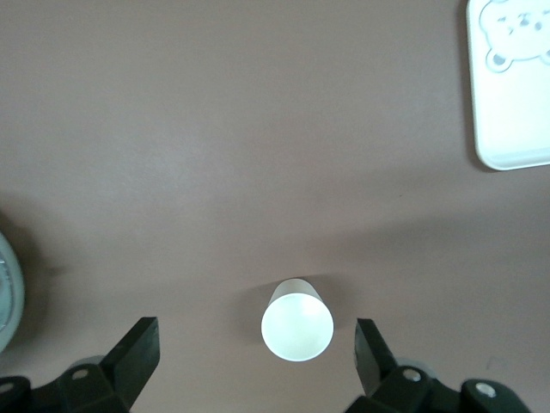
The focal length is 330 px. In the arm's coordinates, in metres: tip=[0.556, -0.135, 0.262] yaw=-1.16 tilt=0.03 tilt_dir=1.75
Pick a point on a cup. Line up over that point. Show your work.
Cup: at (296, 318)
Spot straight below the gripper: (275, 241)
Error right in the picture ≈ 0.024 m
Error up in the picture ≈ -0.066 m
Picture right, in the arm's axes = (cos(yaw), sin(yaw)) = (cos(-1.16), sin(-1.16)) = (0.399, -0.917)
Picture up, in the arm's axes = (-sin(yaw), cos(yaw)) = (0.917, 0.399)
Move = error right · picture right + error up · picture up = 0.024 · (0.399, -0.917) + (-0.066) · (0.917, 0.399) = (-0.051, -0.048) m
Target = tip + move = (0.556, -0.135) + (-0.051, -0.048) = (0.505, -0.183) m
Length of the move = √((-0.051)² + (-0.048)²) = 0.070 m
Lined up before moving (within 0.02 m)? 0.070 ≥ 0.02, so no
